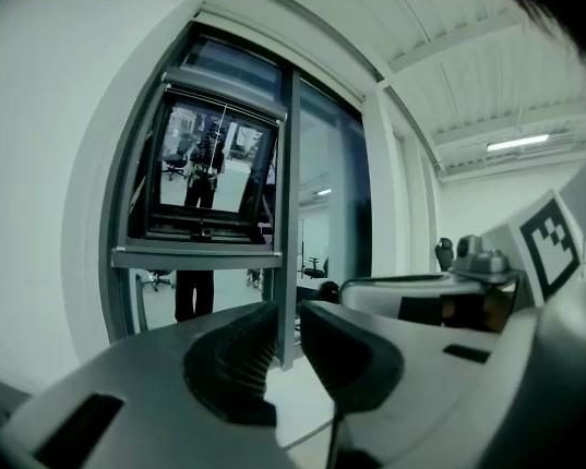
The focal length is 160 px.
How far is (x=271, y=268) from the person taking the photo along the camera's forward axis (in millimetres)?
897

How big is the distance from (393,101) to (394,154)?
0.850 m

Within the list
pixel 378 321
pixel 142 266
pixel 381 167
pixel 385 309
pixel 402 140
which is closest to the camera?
pixel 378 321

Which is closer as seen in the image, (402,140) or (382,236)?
(382,236)

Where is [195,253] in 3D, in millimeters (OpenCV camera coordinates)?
(-389, 83, 605)

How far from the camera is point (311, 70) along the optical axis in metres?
0.893

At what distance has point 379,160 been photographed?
4.081ft

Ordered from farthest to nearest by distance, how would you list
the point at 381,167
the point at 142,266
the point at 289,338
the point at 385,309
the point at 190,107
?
the point at 381,167 > the point at 289,338 > the point at 190,107 > the point at 142,266 > the point at 385,309

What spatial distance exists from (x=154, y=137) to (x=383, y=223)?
1.600m

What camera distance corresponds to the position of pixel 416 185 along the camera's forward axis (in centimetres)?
183.9

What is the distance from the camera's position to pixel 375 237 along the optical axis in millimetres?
1288

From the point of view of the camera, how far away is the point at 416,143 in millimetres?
1785

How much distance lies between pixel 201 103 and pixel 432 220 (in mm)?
3263

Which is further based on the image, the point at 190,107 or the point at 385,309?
the point at 190,107

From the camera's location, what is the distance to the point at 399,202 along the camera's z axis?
3.987ft

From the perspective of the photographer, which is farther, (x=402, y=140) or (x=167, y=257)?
(x=402, y=140)

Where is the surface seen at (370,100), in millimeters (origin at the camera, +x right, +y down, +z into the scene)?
(779, -1293, 1234)

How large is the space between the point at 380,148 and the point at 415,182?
41.99 inches

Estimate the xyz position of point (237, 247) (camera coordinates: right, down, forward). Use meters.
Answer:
(-0.247, 0.058, 0.713)

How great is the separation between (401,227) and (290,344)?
1.159 m

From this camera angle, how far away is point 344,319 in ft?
0.269

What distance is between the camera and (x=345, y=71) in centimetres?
100.7

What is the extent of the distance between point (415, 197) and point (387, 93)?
1.328m
